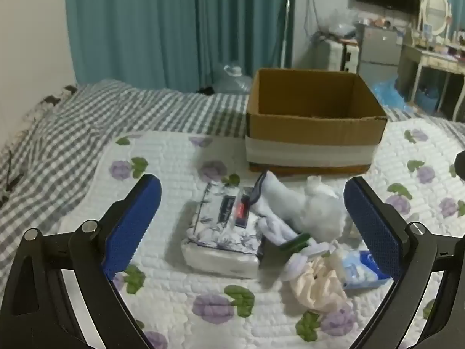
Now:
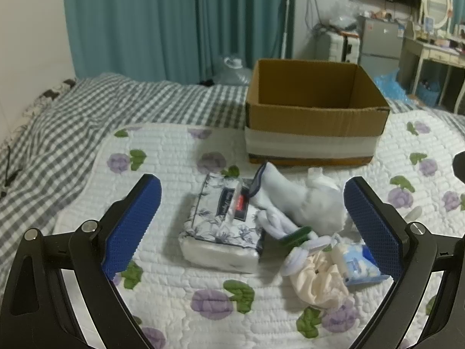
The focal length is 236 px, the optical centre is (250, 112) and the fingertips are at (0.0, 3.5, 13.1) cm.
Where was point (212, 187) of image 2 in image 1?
[213, 195]
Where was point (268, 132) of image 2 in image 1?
[268, 141]
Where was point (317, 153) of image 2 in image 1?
[316, 162]
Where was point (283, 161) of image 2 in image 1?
[282, 169]
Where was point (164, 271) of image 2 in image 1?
[166, 277]
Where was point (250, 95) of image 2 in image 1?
[250, 104]
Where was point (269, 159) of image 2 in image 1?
[269, 167]
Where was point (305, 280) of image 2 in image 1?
[304, 285]
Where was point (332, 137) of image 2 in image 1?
[331, 145]
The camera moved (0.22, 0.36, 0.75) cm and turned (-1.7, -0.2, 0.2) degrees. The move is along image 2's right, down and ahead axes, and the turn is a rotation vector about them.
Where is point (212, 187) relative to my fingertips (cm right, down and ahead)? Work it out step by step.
Same point in image 1: (213, 195)
Lens distortion: small
With the camera's turn undone = (213, 195) rotated by (1.7, 0.2, -0.2) degrees = (214, 187)
Parallax in x = 214 − 212 = 2 px, too small to triangulate
Depth ≈ 28.2 cm
Right of the camera ≈ -4.7 cm
Down from the camera ≈ 9.4 cm
Offset = (right, down, depth) − fingertips = (-4.7, 9.4, 28.2) − (0.0, 3.5, 13.1) = (-4.7, 5.9, 15.1) cm
Would closing now pinch that exact spot? no
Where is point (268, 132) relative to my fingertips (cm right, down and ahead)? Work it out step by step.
Same point in image 1: (268, 141)
Lens distortion: small
With the camera's turn undone = (268, 141) rotated by (1.7, 0.2, -0.2) degrees = (269, 134)
Parallax in y = 134 − 132 = 2 px, too small to triangulate
Depth ≈ 33.2 cm
Right of the camera ≈ 2.7 cm
Down from the camera ≈ 2.8 cm
Offset = (right, down, depth) − fingertips = (2.7, 2.8, 33.2) − (0.0, 3.5, 13.1) = (2.7, -0.7, 20.1) cm
Would closing now pinch that exact spot? no
